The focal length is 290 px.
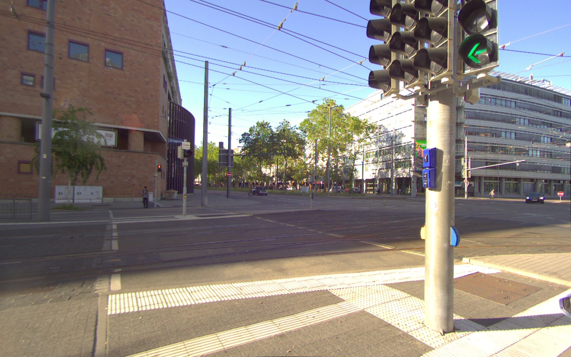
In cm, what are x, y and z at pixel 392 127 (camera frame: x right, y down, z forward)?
(2372, -1154, 6638)

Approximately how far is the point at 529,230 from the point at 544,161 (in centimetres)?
7868

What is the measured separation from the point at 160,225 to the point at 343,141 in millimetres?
49459

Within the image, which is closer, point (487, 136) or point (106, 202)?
point (106, 202)

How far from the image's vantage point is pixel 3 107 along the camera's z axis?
22084mm

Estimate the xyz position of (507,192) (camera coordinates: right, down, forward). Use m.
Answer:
(48.30, 2.50, 64.38)

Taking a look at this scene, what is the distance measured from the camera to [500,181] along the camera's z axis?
6348cm

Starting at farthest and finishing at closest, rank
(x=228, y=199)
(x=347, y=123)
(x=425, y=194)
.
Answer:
(x=347, y=123) > (x=228, y=199) > (x=425, y=194)

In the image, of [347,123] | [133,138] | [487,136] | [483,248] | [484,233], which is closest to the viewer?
[483,248]

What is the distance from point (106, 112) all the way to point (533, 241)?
97.8 ft

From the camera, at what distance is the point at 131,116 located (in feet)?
88.3

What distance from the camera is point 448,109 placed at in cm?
297

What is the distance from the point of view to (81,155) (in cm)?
1922

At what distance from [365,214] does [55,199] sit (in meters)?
24.1

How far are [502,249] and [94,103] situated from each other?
2959 centimetres

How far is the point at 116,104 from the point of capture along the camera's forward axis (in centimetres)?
2632

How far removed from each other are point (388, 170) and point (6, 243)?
6737 cm

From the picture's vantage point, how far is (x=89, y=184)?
24.8m

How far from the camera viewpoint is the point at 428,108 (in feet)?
10.1

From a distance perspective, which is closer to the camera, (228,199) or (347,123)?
(228,199)

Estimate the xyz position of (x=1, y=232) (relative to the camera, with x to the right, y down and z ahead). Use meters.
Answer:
(-8.27, 1.43, 8.45)

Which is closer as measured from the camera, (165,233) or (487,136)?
(165,233)

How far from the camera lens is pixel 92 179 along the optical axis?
25227 millimetres
